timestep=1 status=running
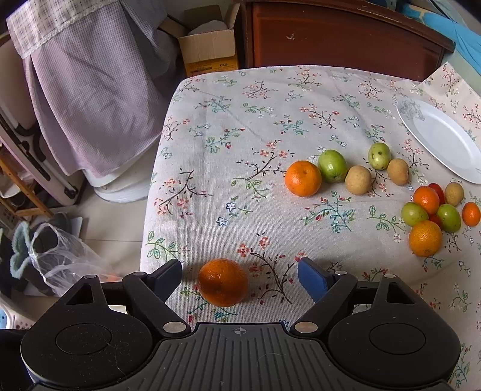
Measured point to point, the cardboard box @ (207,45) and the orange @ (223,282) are 49.5 centimeters apart.
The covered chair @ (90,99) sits 36.2 centimeters from the camera.
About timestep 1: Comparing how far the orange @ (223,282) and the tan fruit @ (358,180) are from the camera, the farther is the tan fruit.
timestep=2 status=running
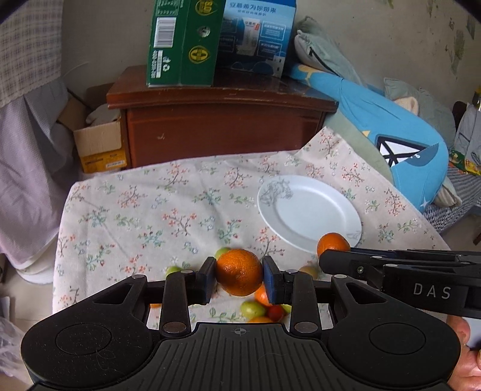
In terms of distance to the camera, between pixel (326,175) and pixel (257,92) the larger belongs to pixel (326,175).
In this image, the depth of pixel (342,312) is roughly 7.1 centimeters.
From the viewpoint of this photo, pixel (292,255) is 33.2 centimeters away.
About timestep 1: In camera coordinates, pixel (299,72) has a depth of 33.9 centimeters.
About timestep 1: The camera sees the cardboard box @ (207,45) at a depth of 40.5 centimeters.
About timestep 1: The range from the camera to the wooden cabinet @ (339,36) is 28.9 centimeters.
